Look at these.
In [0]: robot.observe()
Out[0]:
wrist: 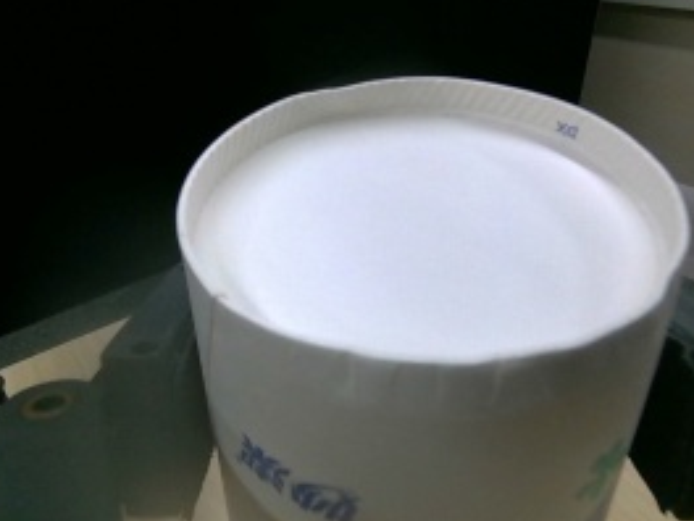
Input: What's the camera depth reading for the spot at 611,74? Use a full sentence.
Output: The camera sees the spot at 611,74 at a depth of 1.564 m.
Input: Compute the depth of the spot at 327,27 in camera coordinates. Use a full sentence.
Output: From where the picture was taken, the spot at 327,27 is about 0.783 m away.
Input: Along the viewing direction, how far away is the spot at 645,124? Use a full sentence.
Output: The picture puts the spot at 645,124 at a depth of 1.552 m.
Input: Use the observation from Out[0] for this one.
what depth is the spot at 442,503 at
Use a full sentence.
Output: The spot at 442,503 has a depth from the camera of 0.061 m.
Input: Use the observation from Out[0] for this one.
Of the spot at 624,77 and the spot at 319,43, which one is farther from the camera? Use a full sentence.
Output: Between the spot at 624,77 and the spot at 319,43, the one that lies farther from the camera is the spot at 624,77.
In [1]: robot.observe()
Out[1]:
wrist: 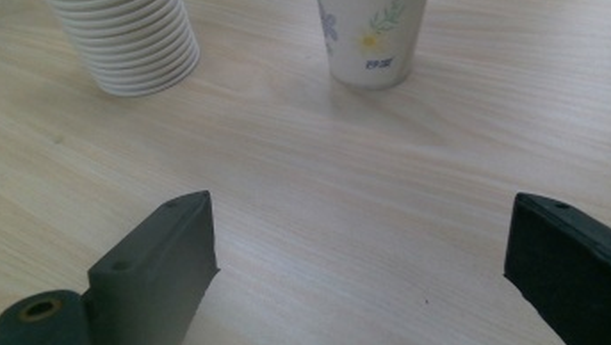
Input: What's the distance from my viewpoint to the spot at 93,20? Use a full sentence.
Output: The depth of the spot at 93,20 is 0.216 m.
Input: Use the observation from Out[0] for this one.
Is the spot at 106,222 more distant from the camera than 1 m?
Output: No.
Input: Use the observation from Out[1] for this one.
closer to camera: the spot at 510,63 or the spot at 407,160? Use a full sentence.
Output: In the comparison between the spot at 510,63 and the spot at 407,160, the closer to the camera is the spot at 407,160.
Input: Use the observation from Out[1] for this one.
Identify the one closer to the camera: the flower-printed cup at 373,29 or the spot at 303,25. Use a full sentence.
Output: Out of the flower-printed cup at 373,29 and the spot at 303,25, closest to the camera is the flower-printed cup at 373,29.
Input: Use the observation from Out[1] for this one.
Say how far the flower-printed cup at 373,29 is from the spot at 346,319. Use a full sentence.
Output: The vector from the flower-printed cup at 373,29 to the spot at 346,319 has a length of 0.145 m.
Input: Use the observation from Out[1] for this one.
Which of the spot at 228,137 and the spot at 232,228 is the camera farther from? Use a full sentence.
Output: Of the pair the spot at 228,137 and the spot at 232,228, the one farther out is the spot at 228,137.
